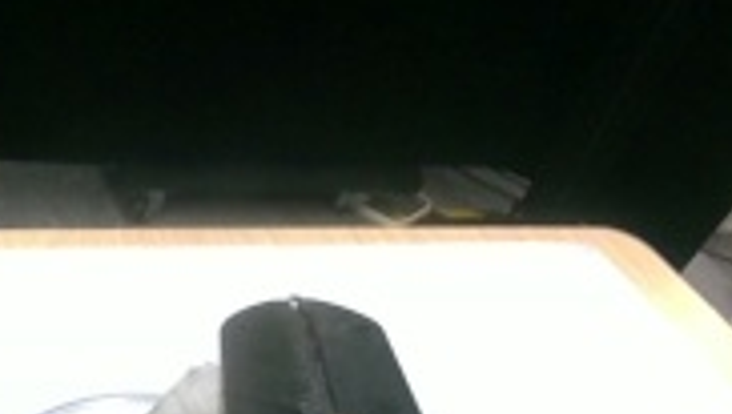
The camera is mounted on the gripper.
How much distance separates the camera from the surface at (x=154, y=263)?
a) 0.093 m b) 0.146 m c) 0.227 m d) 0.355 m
d)
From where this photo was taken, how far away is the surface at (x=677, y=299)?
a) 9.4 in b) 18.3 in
b)
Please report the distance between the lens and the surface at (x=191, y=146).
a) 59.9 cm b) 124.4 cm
b)
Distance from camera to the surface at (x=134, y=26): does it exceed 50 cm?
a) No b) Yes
b)
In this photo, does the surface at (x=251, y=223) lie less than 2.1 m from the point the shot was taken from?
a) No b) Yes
b)
